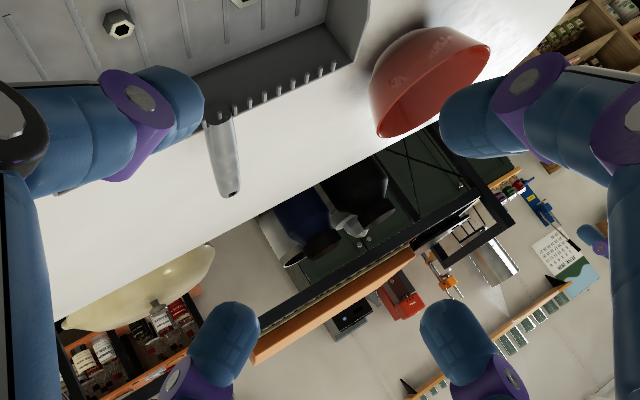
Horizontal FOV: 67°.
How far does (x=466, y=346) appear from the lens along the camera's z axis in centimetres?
17.4

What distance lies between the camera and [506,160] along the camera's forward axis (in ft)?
10.439

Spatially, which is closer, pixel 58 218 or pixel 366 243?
pixel 58 218

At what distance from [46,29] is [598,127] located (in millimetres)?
277

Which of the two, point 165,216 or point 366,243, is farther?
point 366,243

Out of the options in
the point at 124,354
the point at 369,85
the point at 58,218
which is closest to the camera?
the point at 58,218

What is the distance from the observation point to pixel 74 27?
0.273 meters

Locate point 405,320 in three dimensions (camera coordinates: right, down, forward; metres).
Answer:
(0.551, 0.777, 3.144)

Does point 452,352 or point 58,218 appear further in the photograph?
point 58,218

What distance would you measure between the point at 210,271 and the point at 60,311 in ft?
8.182

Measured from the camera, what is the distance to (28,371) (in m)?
0.057

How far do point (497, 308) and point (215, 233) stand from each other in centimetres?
294.5

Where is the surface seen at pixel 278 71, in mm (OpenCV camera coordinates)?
(-33, -101, 383)

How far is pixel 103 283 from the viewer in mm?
643

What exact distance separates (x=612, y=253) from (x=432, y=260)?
303.3 centimetres

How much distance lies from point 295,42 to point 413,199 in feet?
8.722

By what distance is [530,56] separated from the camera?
3390mm

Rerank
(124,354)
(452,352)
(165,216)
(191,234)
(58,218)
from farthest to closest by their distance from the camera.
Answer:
1. (124,354)
2. (191,234)
3. (165,216)
4. (58,218)
5. (452,352)

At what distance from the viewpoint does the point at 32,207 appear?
0.075 meters

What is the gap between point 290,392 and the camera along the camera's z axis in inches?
113.79

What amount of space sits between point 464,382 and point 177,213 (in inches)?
18.47

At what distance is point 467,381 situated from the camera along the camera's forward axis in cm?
17.2

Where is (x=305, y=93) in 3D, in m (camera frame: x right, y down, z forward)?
(-0.015, -0.110, 0.504)
